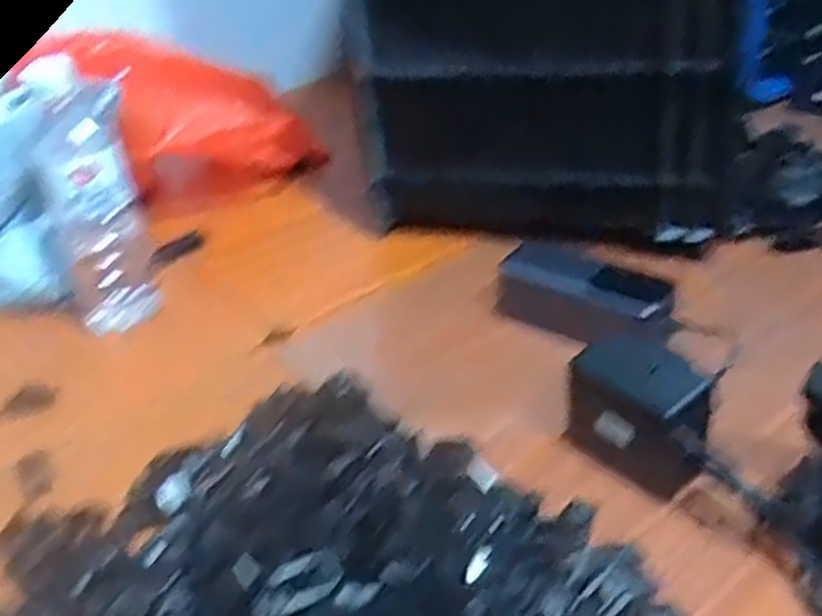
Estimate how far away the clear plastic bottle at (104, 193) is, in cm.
66.2
